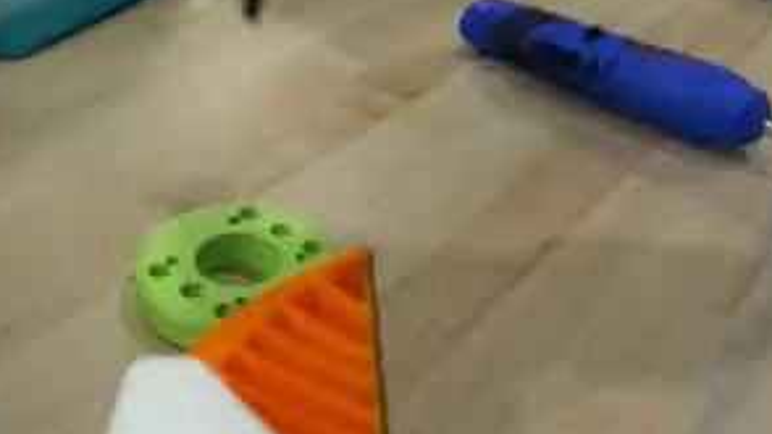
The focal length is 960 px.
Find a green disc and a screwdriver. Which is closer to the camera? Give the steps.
Green disc: pixel (227, 248), depth ≈ 43.5 cm
Screwdriver: pixel (655, 85), depth ≈ 56.5 cm
Depths: 43.5 < 56.5
Answer: green disc
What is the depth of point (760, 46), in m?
0.709
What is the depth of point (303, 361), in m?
0.185
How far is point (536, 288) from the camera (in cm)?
45.6
